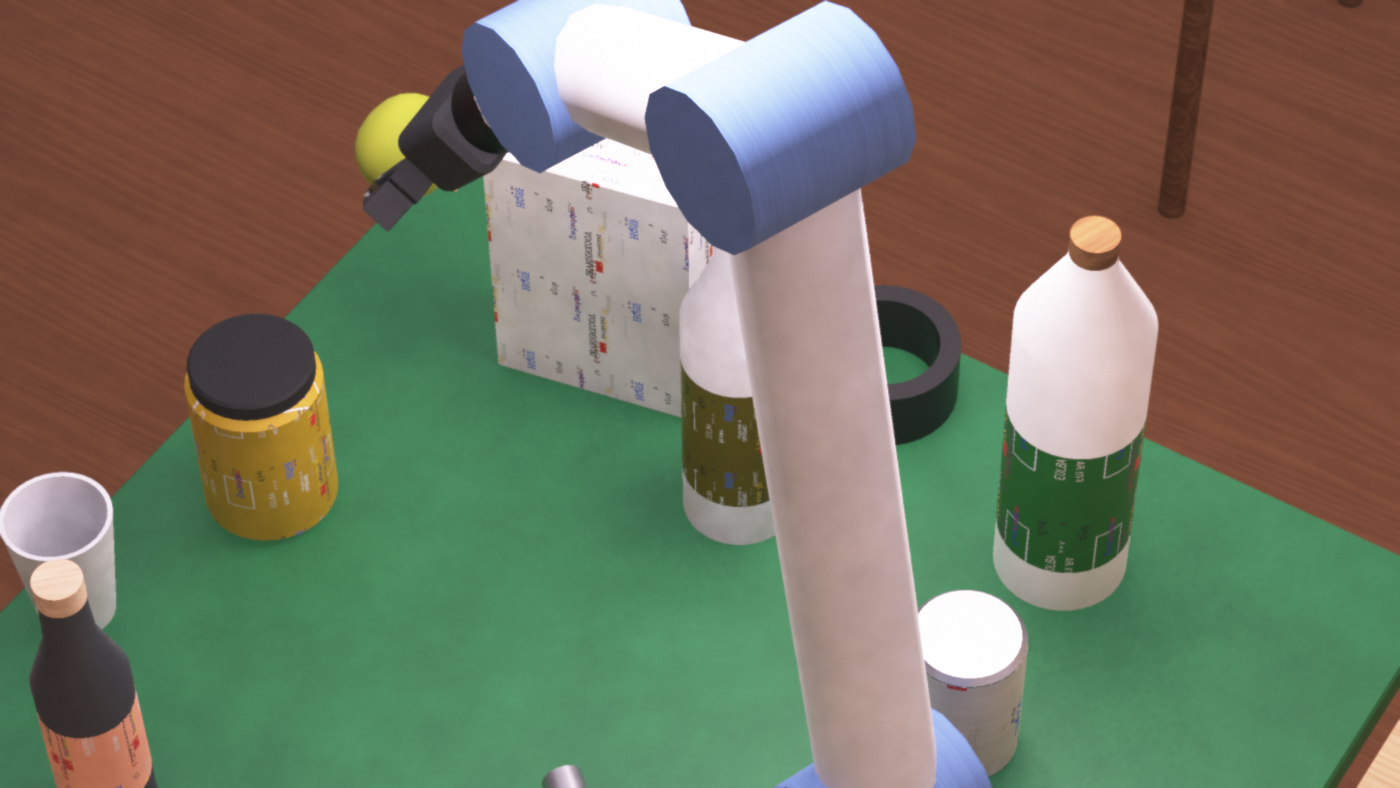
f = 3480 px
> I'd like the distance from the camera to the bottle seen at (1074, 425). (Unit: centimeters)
213 centimeters
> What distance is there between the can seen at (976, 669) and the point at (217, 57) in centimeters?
181 centimeters
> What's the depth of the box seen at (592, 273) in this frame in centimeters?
231 centimeters
